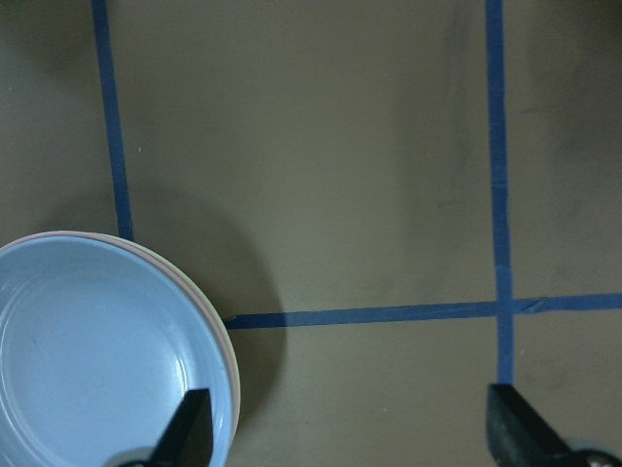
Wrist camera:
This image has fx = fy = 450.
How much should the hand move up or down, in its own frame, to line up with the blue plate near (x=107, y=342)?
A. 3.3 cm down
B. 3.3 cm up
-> A
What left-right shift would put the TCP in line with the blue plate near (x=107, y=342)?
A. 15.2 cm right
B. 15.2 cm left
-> B
